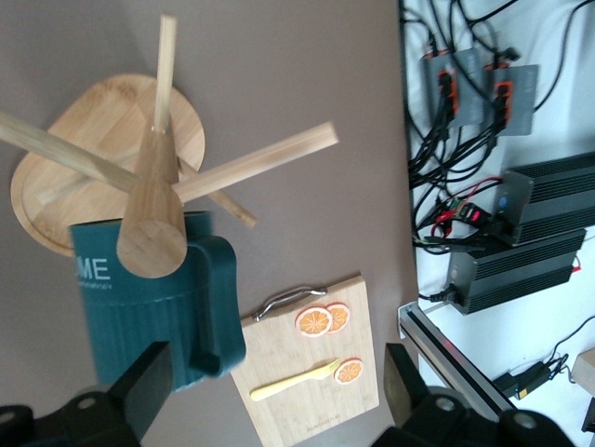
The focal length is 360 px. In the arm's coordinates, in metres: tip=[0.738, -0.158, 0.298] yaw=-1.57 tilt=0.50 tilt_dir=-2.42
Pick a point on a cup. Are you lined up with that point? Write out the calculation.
Cup: pixel (187, 309)
Going straight down, the gripper lands at: (202, 175)
Offset right in the picture ≈ -0.035 m
Offset up in the picture ≈ 0.016 m, ignoring height (the point only appears below the landing spot because of the viewpoint)
Picture right, in the arm's axes = (cos(yaw), sin(yaw)) = (cos(-1.57), sin(-1.57)) = (0.001, -1.000)
Picture up, in the arm's axes = (-sin(yaw), cos(yaw)) = (1.000, 0.001)
Move = offset right × picture right + offset up × picture up = -0.035 × (0.001, -1.000) + 0.016 × (1.000, 0.001) = (0.016, 0.035) m
New position = tip + move = (0.738, -0.158) + (0.016, 0.035) = (0.754, -0.123) m
Length of the move = √(0.016² + 0.035²) = 0.038 m
Lined up (within 0.02 m)? 0.038 ≥ 0.02, so no
